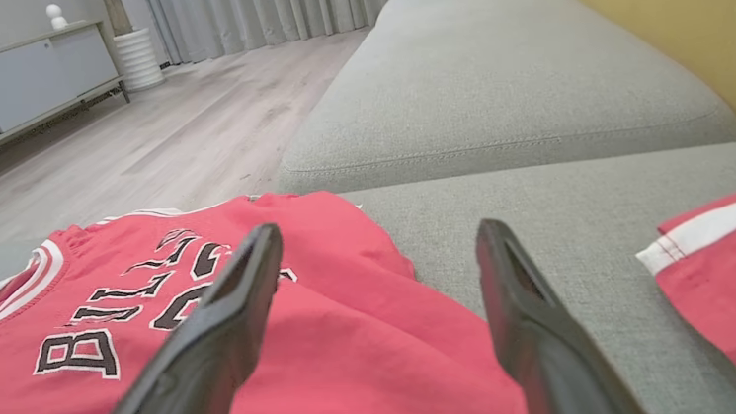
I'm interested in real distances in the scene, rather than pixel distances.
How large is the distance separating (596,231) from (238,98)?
235.0 centimetres

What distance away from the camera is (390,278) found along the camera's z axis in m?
0.247

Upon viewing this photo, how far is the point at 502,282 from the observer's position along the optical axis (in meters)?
0.089

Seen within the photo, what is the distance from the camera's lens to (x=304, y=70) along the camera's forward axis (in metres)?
2.645

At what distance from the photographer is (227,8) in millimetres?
3615

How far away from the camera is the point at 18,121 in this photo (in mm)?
2181

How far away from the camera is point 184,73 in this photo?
3419 millimetres

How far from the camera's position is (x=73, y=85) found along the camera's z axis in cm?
251.6

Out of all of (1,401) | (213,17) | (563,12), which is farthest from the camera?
(213,17)

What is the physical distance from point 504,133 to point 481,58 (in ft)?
0.716

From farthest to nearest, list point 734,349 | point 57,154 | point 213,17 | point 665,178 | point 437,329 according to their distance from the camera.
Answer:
point 213,17 > point 57,154 > point 665,178 > point 437,329 > point 734,349

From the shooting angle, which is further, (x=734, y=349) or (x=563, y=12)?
(x=563, y=12)

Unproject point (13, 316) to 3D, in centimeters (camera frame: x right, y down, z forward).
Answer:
(-24.7, 7.6, 33.7)

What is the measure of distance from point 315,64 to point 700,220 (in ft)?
8.741

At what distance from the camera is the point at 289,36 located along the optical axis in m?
3.654

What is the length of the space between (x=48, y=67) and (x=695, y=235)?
284.4 centimetres

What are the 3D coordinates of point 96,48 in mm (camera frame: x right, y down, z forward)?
(-1514, -881, 2690)

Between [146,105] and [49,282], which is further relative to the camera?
[146,105]

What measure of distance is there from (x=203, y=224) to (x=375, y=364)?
0.233 metres

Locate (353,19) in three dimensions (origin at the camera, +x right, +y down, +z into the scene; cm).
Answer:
(-10.9, -137.0, 352.9)

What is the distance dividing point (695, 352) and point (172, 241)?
34.0cm

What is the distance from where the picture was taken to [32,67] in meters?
2.272

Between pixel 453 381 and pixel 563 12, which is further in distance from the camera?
pixel 563 12
